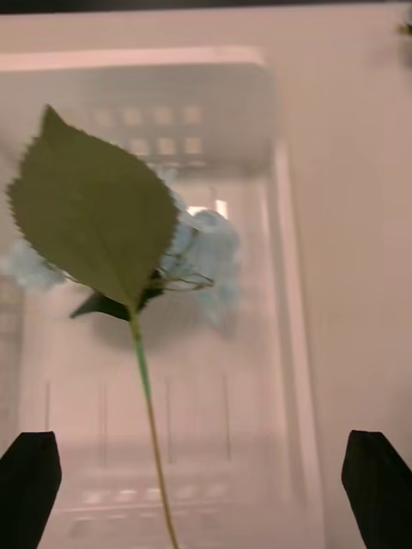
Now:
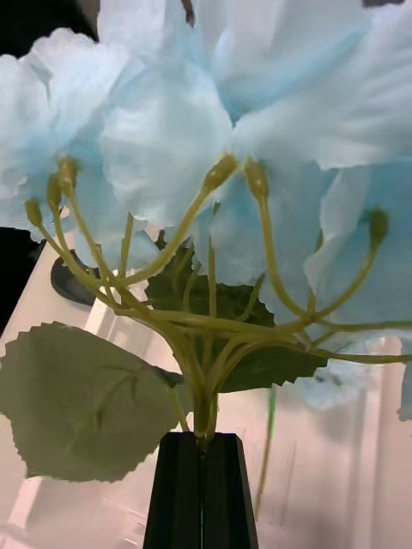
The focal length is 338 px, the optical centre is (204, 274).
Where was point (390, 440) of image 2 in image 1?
[315, 346]
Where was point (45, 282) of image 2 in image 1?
out of view
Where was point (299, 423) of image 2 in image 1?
[226, 356]
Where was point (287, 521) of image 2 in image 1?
[233, 458]
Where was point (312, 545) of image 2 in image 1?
[262, 470]
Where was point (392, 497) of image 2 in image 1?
[325, 398]
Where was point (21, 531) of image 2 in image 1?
out of view
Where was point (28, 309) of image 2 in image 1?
out of view
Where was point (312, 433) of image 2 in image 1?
[240, 363]
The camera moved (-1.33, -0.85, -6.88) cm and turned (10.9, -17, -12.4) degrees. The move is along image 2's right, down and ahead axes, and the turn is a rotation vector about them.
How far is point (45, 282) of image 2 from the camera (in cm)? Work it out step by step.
Match in image 1: out of view, so can't triangulate
Depth by eye ~ 49.1 cm
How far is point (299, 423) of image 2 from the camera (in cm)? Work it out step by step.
Match in image 1: (226, 356)
Lens distortion: small
Corrected for the turn = (226, 356) rotated by (-10.9, 17, 12.4) degrees = (308, 451)
Parallax in y = 451 - 423 = 28 px
Pixels from centre = 451 - 274 = 177 px
Depth = (focal length * move down - pixels from centre * move ahead) / parallax = (338 * (-0.85) - 177 * (-6.88)) / 28 = (-287.3 - (-1217.76)) / 28 = 930.46 / 28 = 33.2 cm
